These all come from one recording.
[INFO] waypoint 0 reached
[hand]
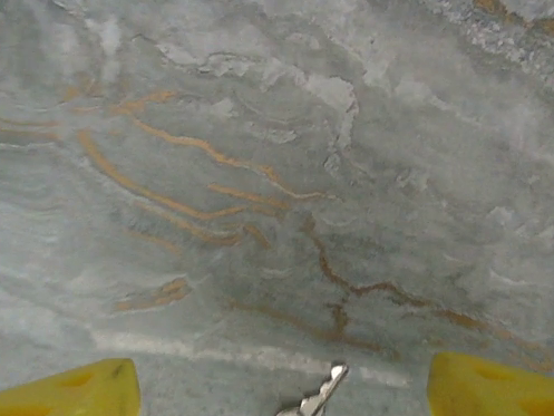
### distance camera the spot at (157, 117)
around 11.6 centimeters

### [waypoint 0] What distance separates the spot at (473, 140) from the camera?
around 10.4 centimeters

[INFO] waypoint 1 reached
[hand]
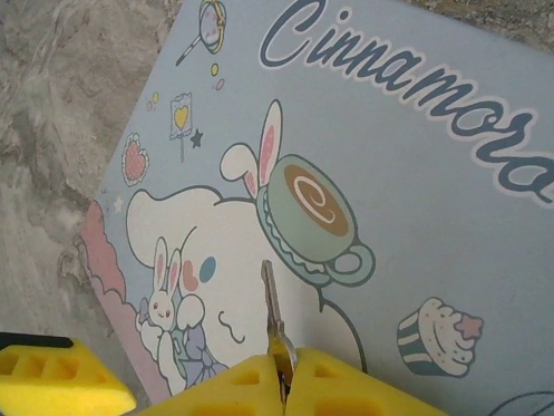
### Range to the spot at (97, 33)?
around 36.3 centimeters

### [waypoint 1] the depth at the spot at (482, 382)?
around 7.8 centimeters

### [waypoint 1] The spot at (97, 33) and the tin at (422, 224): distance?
around 36.0 centimeters

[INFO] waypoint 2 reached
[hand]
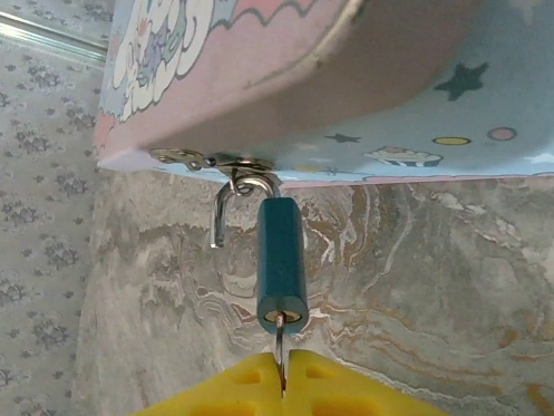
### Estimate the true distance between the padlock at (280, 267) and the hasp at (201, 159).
around 3.7 centimeters

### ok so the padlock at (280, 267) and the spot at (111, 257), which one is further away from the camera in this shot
the spot at (111, 257)

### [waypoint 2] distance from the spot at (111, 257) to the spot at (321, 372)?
around 45.0 centimeters

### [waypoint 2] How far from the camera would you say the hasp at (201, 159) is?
around 11.1 centimeters

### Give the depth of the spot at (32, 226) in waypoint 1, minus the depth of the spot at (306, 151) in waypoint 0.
28.2 centimeters

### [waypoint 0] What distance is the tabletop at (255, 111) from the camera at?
around 11.1 centimeters

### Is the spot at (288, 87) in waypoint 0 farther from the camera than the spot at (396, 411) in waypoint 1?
yes

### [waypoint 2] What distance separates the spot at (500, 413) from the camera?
around 9.7 centimeters

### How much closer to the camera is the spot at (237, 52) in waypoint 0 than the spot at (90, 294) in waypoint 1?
19.9 centimeters

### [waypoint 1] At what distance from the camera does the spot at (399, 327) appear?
around 8.9 centimeters

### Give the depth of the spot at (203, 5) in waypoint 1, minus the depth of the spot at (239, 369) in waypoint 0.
2.1 centimeters

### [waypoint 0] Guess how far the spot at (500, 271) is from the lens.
around 10.6 centimeters

